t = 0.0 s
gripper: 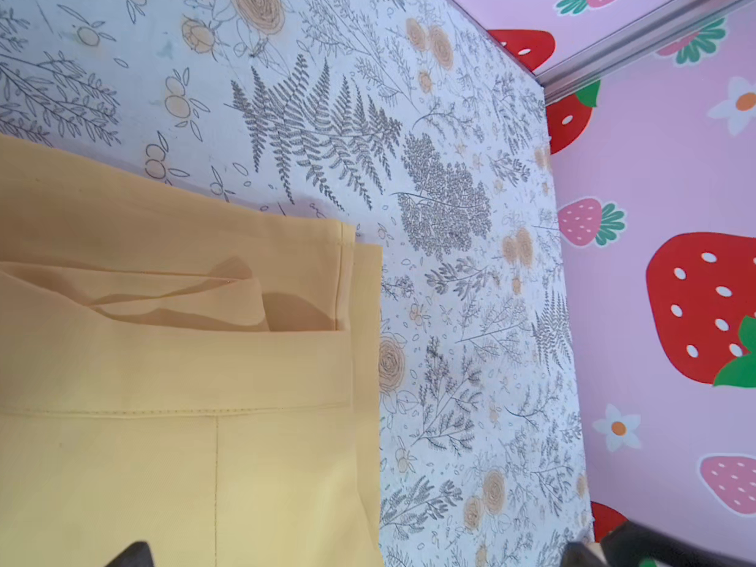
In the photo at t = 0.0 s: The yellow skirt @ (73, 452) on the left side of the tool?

yes

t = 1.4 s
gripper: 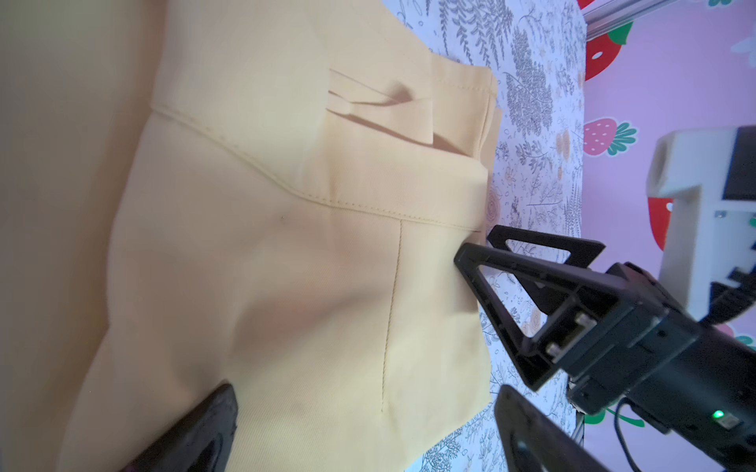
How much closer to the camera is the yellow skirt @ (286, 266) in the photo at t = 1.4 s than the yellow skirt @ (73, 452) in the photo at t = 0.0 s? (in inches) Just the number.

2.0

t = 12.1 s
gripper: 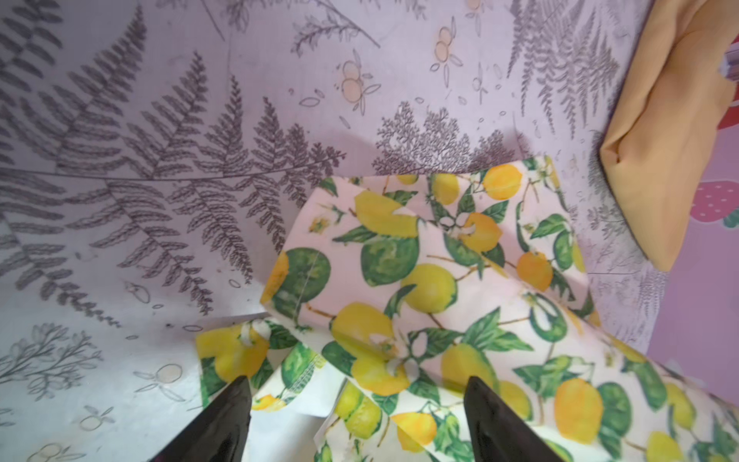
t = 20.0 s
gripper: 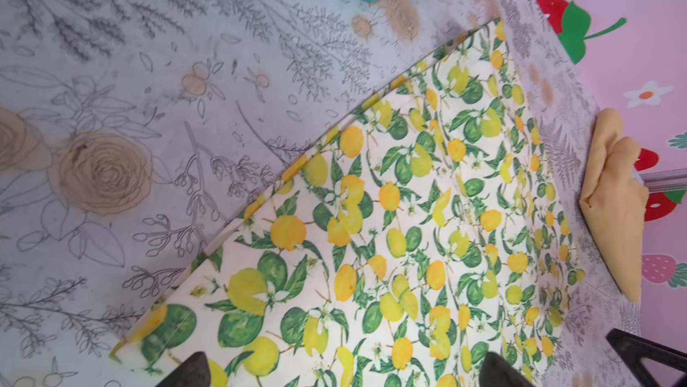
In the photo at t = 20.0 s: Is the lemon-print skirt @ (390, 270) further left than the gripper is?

no

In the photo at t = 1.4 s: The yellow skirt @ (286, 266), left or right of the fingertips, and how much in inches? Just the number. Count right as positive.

-1.2

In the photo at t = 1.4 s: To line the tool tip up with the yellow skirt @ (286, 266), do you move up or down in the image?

up

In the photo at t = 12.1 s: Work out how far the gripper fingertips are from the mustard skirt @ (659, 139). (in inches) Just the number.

12.2

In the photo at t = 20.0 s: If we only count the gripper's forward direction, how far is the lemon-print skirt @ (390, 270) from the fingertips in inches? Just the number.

4.9

